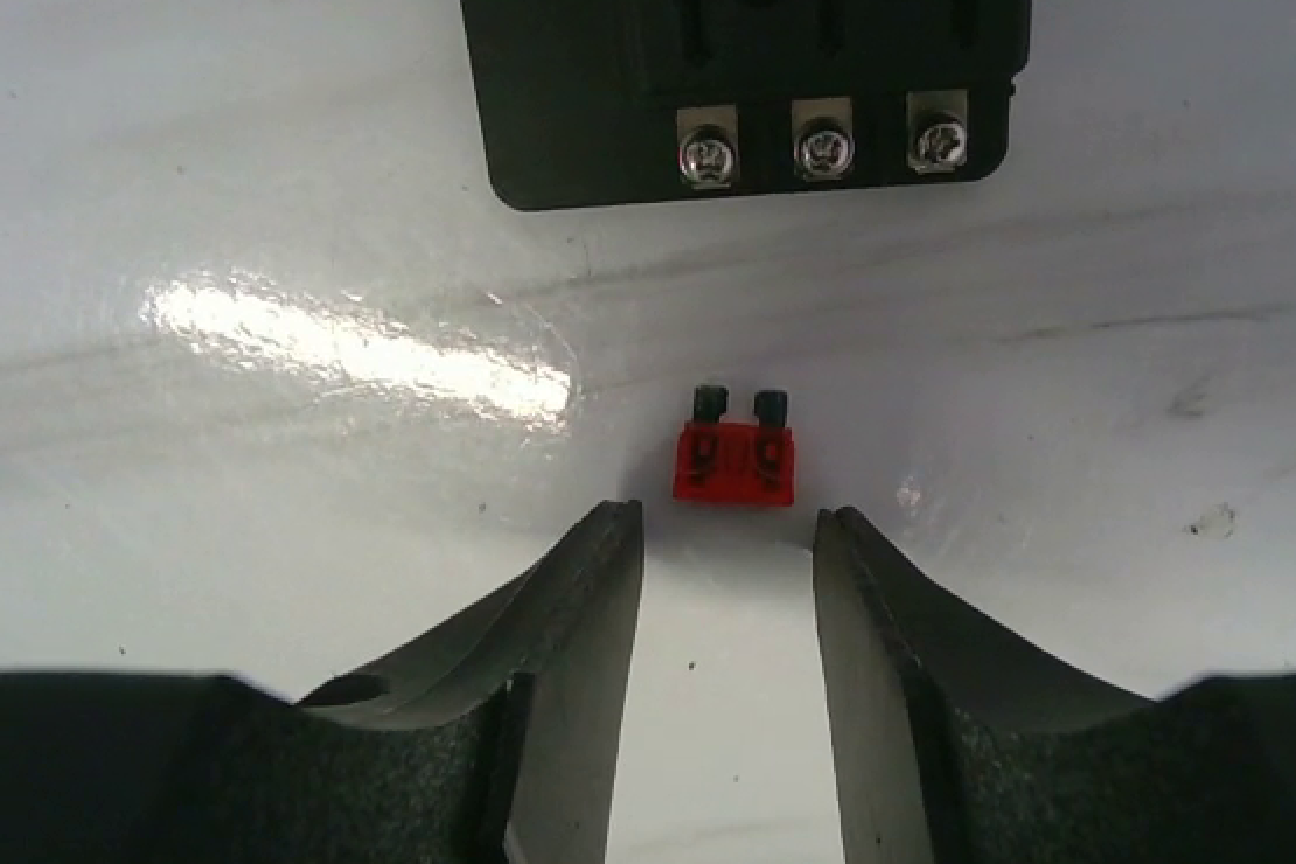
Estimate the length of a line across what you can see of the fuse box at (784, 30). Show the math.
True size ≈ 7.0 cm
Edge pixels: (465, 30), (1030, 30)
Apparent size = 1030 - 465 = 565 px
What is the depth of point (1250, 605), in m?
0.159
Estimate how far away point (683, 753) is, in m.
0.172
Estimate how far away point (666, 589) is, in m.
0.157
